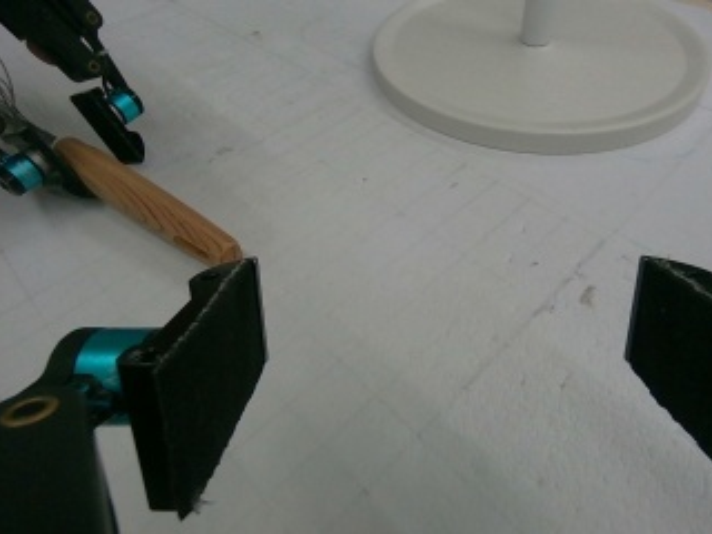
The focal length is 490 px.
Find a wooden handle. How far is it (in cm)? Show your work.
Pixel: (123, 188)
Edge pixels: (135, 221), (157, 187)
Apparent span = sqrt((157 - 135)^2 + (221 - 187)^2) = 40 px
Real span ≈ 1.8 cm
Depth = focal length * real span / apparent span = 490 * 1.8 / 40 = 22.1 cm
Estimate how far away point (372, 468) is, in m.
0.152
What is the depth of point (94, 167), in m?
0.224
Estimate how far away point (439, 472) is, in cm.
15.1
